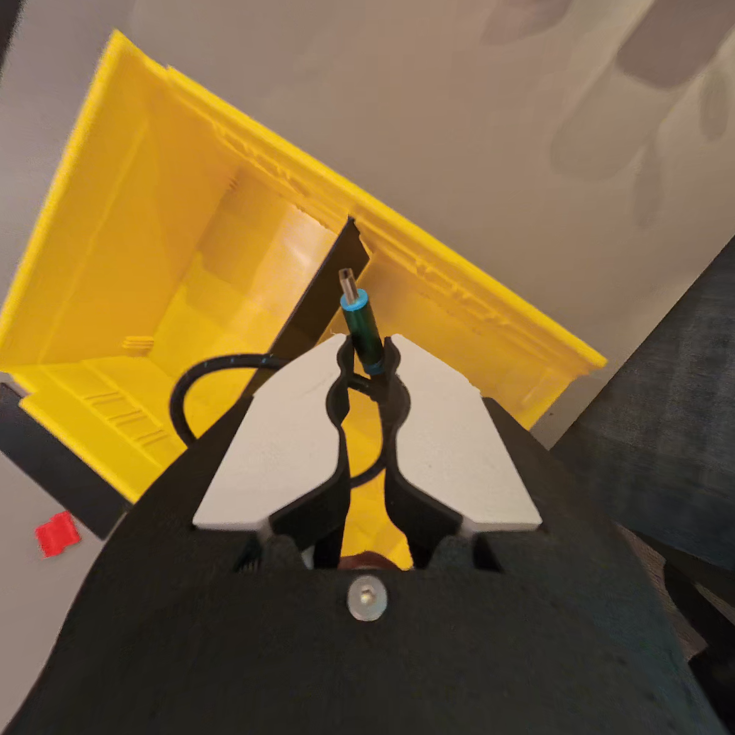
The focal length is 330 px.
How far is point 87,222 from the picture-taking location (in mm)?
205

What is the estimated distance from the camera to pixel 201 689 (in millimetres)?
41

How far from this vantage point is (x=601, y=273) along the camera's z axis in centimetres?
22.2

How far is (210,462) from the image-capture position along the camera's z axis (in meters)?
0.075

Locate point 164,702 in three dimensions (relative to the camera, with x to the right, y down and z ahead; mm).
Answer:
(-24, 40, 40)

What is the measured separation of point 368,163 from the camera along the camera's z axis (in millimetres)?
246

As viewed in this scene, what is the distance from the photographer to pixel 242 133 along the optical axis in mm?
170

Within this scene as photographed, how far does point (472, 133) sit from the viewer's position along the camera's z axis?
0.752 feet

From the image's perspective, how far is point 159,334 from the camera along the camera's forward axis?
0.298 m

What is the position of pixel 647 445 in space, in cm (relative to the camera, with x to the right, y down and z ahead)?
(19.3, 5.3, 22.9)

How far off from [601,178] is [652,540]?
0.320 meters

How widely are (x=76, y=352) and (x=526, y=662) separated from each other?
318 millimetres

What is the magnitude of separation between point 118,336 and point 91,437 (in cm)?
9.4

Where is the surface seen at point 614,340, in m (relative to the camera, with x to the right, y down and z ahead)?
(0.167, -0.019, 0.224)

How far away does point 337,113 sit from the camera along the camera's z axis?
0.247 metres

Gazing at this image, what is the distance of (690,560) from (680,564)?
22 mm

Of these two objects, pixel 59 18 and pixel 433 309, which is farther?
pixel 59 18

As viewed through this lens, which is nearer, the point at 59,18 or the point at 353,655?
the point at 353,655

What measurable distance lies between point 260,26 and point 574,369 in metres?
0.329

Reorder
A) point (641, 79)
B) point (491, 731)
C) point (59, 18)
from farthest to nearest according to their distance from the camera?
point (59, 18) > point (641, 79) > point (491, 731)

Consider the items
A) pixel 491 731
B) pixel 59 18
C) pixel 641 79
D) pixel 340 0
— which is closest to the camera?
pixel 491 731

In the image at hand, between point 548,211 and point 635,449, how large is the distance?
0.175m
